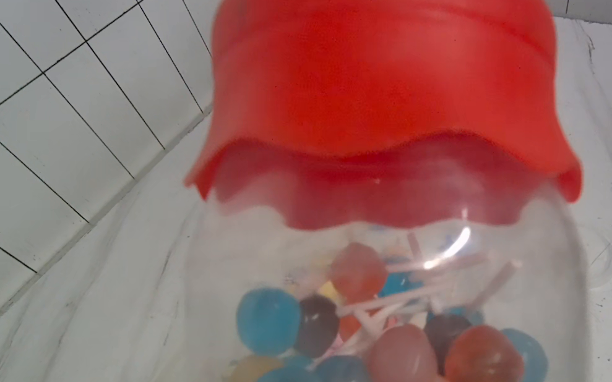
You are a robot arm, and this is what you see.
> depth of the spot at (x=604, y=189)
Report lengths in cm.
37
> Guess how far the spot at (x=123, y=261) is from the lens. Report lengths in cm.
49
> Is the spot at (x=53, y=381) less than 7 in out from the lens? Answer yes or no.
no
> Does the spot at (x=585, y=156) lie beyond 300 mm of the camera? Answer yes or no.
yes
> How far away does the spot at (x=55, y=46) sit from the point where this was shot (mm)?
532
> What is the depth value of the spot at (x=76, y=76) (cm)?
55
